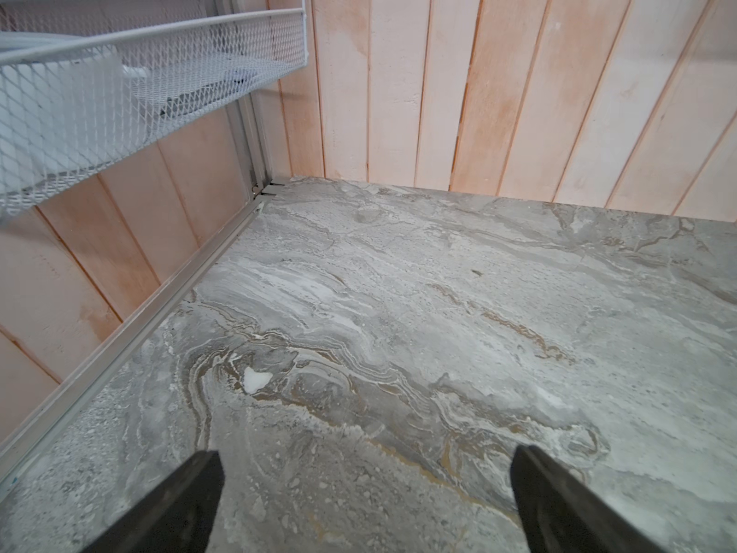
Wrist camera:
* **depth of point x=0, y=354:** 8.0 inches
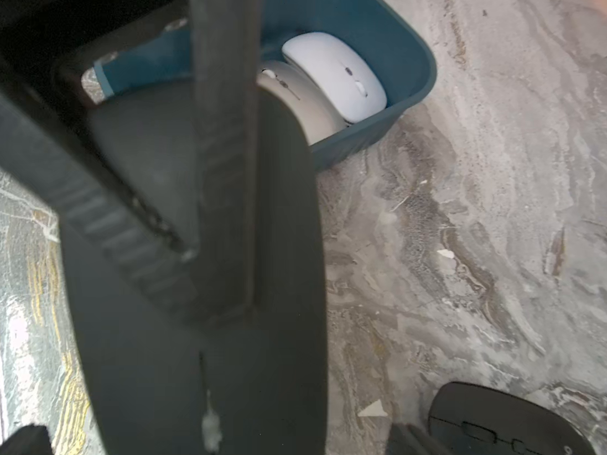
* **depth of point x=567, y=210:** 14.8 inches
